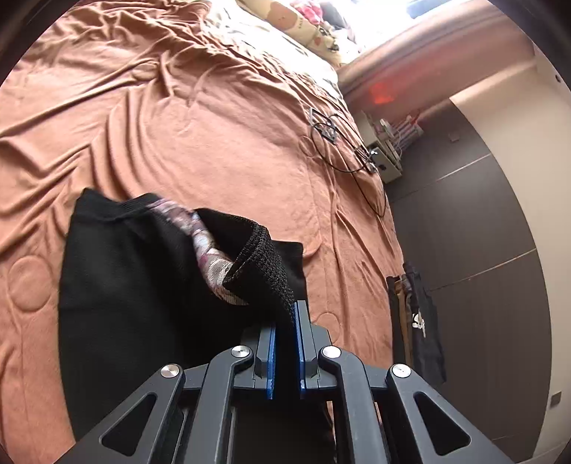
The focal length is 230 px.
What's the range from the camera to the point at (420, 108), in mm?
Somewhere near 1360 millimetres.
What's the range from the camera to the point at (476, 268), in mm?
Somewhere near 1043 millimetres.
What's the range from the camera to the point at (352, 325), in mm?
Somewhere near 363 millimetres.
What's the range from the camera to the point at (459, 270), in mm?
Somewhere near 1129 millimetres.
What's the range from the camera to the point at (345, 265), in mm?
Somewhere near 421 millimetres.
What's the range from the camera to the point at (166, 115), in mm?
Somewhere near 276 millimetres.
